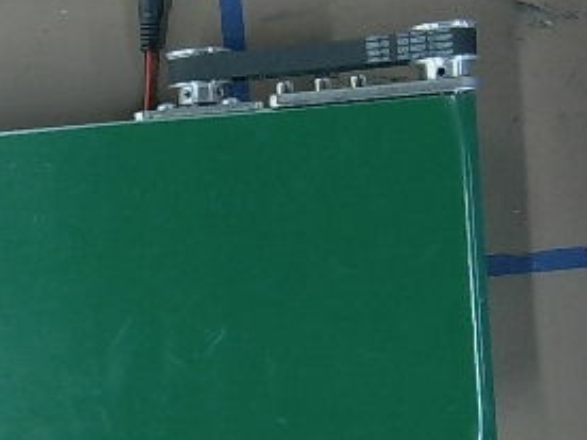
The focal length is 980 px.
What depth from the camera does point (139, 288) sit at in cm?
38.4

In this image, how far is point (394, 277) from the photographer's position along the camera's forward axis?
0.39 meters

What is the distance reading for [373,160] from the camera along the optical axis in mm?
386

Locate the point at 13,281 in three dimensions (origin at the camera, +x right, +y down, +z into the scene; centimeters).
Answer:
(-10.9, 2.4, 38.1)

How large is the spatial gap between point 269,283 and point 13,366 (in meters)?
0.11

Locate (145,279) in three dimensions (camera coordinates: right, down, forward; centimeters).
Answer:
(-5.8, 2.3, 38.4)

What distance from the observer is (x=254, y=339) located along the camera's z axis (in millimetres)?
387

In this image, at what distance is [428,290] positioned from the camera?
0.39m

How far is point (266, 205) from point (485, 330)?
0.10 metres

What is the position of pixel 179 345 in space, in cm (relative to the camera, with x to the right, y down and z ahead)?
(-4.5, 5.0, 38.5)

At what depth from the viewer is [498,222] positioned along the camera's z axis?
454 mm

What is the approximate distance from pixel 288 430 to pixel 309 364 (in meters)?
0.03

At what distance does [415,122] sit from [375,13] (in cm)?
8.1

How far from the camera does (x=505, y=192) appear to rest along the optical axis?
453mm

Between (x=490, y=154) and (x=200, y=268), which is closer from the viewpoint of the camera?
(x=200, y=268)

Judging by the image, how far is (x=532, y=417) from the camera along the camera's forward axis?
460 mm

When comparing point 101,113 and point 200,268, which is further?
point 101,113

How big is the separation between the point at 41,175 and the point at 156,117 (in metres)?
0.05

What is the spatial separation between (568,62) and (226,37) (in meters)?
0.15

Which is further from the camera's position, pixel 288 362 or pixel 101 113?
pixel 101 113

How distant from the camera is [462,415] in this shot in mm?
391
